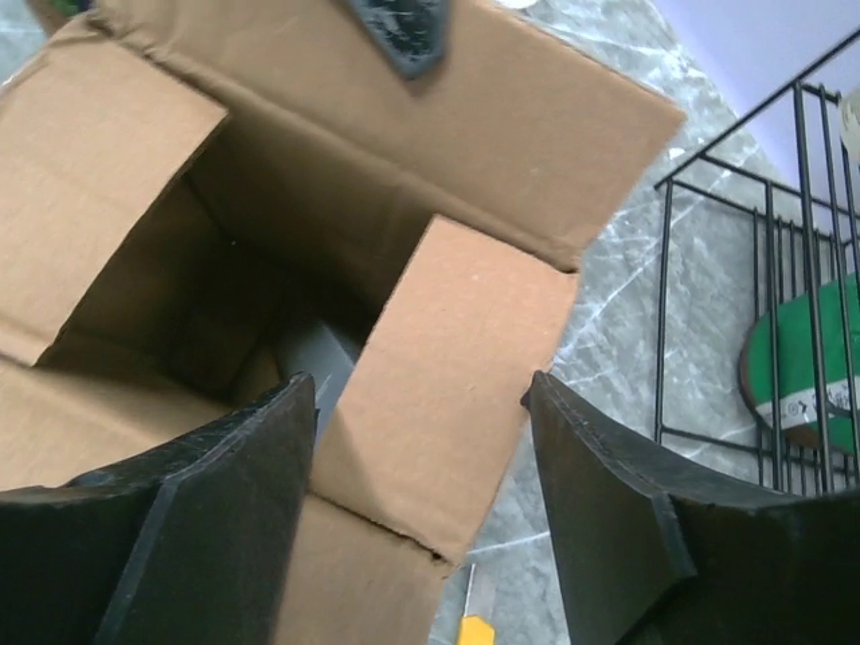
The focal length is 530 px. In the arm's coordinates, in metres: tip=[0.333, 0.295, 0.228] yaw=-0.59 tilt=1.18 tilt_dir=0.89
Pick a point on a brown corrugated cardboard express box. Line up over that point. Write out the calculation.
Brown corrugated cardboard express box: at (198, 147)
Going straight down, the gripper lands at: (421, 385)
Error right in the image ≈ -0.067 m
Error up in the image ≈ 0.066 m
Image right, in the arm's axes = (cos(yaw), sin(yaw)) = (cos(-0.59), sin(-0.59)) = (0.831, -0.556)
Image up, in the arm's axes = (-sin(yaw), cos(yaw)) = (0.556, 0.831)
Move = error right × image right + error up × image up = -0.067 × (0.831, -0.556) + 0.066 × (0.556, 0.831) = (-0.019, 0.092) m
Goal = tip + move = (0.333, 0.295) + (-0.019, 0.092) = (0.314, 0.387) m
Distance to move = √((-0.019)² + 0.092²) = 0.094 m
Already lined up (within 0.02 m)? 0.094 ≥ 0.02, so no
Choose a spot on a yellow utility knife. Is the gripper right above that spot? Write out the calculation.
Yellow utility knife: at (485, 590)
Going straight down, the gripper lands at: (421, 385)
Error right in the image ≈ 0.080 m
Error up in the image ≈ -0.096 m
Image right, in the arm's axes = (cos(yaw), sin(yaw)) = (cos(-0.59), sin(-0.59)) = (0.831, -0.556)
Image up, in the arm's axes = (-sin(yaw), cos(yaw)) = (0.556, 0.831)
Move = error right × image right + error up × image up = 0.080 × (0.831, -0.556) + (-0.096) × (0.556, 0.831) = (0.013, -0.124) m
Goal = tip + move = (0.333, 0.295) + (0.013, -0.124) = (0.346, 0.171) m
Distance to move = √(0.013² + (-0.124)²) = 0.125 m
Lined up (within 0.02 m)? 0.125 ≥ 0.02, so no
